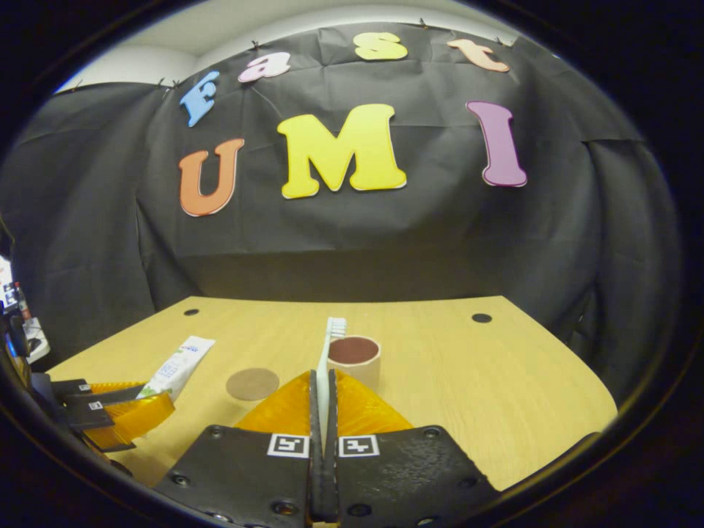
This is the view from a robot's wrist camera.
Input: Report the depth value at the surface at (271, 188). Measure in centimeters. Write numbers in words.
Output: Sixty-six centimetres
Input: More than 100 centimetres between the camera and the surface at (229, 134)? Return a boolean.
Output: False
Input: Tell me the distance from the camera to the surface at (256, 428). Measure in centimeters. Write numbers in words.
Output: Seven centimetres
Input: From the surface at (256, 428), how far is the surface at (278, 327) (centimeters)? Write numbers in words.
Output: Forty-nine centimetres
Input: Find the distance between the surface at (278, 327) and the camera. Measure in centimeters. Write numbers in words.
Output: Fifty-three centimetres
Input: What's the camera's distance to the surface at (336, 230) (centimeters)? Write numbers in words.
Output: Sixty-four centimetres
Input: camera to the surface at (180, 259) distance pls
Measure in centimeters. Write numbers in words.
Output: Seventy-one centimetres
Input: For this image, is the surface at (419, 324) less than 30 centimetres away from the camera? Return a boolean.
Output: False
